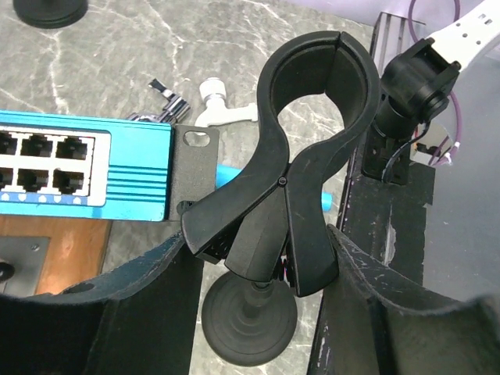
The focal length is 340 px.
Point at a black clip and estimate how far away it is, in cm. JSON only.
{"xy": [257, 218], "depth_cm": 11.3}
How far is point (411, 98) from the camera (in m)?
0.417
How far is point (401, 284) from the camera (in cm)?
8.3
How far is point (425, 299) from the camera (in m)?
0.071
